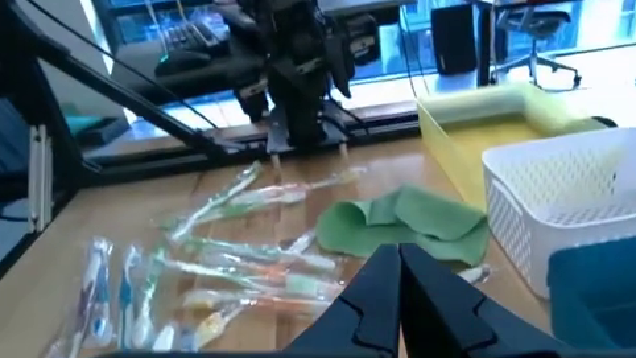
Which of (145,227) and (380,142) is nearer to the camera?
(145,227)

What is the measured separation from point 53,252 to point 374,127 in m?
0.469

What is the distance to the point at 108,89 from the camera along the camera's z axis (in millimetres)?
624

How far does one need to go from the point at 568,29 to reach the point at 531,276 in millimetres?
3748

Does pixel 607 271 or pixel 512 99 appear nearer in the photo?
pixel 607 271

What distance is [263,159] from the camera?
0.677m

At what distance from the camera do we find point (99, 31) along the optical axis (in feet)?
10.642

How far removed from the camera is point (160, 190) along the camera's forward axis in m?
0.641

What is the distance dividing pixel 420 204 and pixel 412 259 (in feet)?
1.320

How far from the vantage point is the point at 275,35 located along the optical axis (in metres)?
0.500

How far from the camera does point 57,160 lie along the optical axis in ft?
2.170

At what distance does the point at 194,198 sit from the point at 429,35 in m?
3.122

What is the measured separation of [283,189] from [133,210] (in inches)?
7.99

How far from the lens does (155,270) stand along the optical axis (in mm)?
460

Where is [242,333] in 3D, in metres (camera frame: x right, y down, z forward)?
(-0.064, 0.133, 0.374)

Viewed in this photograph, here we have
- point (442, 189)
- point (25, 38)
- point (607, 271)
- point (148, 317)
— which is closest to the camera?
point (607, 271)

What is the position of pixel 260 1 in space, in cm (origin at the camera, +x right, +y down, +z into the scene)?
(-6.5, -20.5, 50.7)

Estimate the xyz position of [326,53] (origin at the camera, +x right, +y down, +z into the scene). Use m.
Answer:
(0.011, -0.143, 0.492)

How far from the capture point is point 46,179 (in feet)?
2.053

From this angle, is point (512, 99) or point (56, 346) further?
point (512, 99)

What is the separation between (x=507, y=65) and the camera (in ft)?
10.487

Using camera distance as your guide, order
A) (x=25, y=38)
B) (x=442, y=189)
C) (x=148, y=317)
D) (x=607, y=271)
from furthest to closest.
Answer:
(x=25, y=38), (x=442, y=189), (x=148, y=317), (x=607, y=271)

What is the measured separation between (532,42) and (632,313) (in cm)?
340.5
